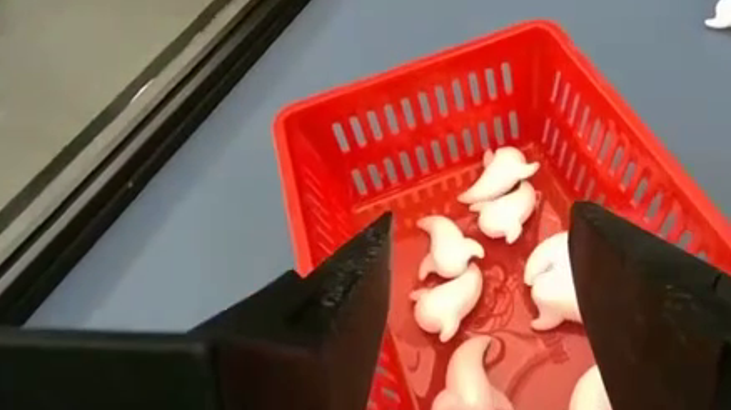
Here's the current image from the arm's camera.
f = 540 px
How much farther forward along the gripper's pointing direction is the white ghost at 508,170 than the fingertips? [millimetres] 103 mm
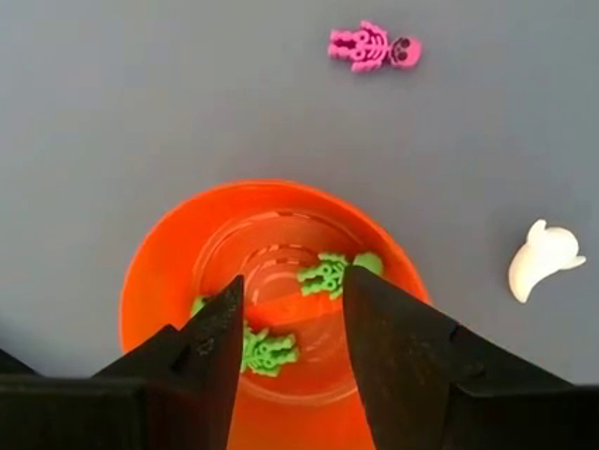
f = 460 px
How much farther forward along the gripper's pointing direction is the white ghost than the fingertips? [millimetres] 54 mm
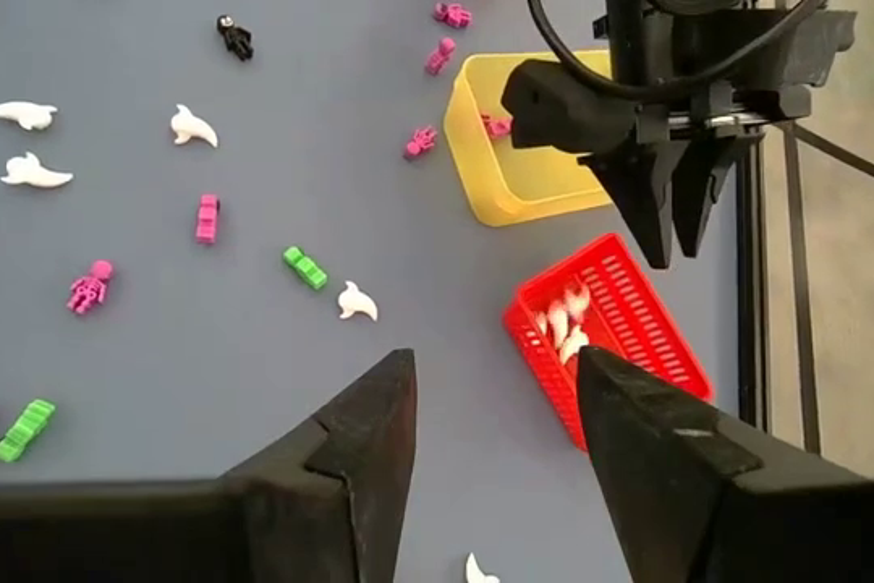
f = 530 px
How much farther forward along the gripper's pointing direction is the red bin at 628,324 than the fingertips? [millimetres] 307 mm
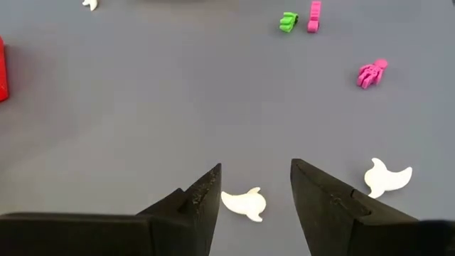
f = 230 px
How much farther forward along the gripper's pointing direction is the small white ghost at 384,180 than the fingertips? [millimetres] 35 mm
